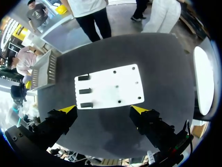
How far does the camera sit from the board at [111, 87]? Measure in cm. 29.4 centimeters
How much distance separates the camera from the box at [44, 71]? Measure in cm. 44.1 centimeters
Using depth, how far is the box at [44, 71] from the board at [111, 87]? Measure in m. 0.557 meters
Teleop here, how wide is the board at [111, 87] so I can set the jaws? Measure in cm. 15.8 centimeters
